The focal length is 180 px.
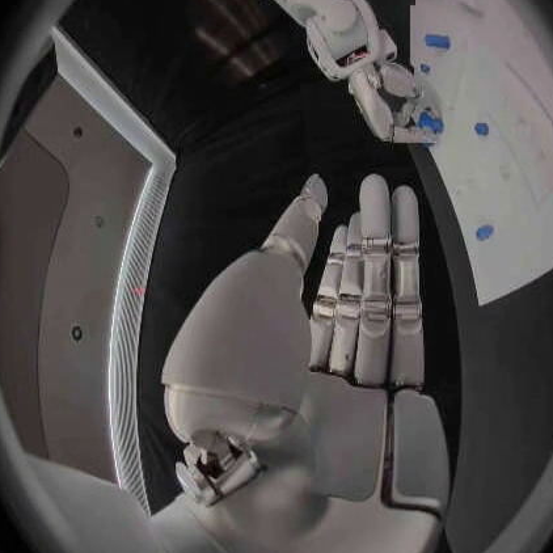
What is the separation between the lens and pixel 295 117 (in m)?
0.85

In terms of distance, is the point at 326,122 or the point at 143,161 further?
the point at 143,161

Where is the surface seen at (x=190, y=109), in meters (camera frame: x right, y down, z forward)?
(-0.702, -1.032, 1.085)

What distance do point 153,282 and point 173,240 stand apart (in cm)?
28.7

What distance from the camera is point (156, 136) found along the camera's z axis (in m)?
1.25

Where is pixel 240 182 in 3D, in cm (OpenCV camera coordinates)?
(-19.9, -40.0, 90.4)

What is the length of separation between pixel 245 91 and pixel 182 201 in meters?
0.78

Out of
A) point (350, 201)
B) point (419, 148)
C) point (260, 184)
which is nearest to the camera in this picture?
point (419, 148)

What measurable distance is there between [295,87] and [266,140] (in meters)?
0.42

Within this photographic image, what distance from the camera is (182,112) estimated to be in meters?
1.10

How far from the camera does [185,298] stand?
0.91 meters

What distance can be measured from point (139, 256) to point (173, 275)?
465mm

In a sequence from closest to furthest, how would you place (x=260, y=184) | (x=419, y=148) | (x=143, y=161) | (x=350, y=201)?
(x=419, y=148)
(x=350, y=201)
(x=260, y=184)
(x=143, y=161)

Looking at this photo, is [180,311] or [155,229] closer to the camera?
[180,311]

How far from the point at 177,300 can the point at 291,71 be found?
1.41 metres

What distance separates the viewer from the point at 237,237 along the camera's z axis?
82.5 cm

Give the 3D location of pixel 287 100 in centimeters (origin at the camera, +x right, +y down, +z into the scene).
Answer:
(5.1, -88.9, 91.5)

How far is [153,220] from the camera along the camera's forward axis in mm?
1250

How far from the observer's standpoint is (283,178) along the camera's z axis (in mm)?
785

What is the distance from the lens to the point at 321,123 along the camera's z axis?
770 millimetres

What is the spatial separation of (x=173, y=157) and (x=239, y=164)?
0.96 m

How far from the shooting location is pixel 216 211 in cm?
93.5

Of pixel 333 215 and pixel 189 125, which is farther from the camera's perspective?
pixel 189 125
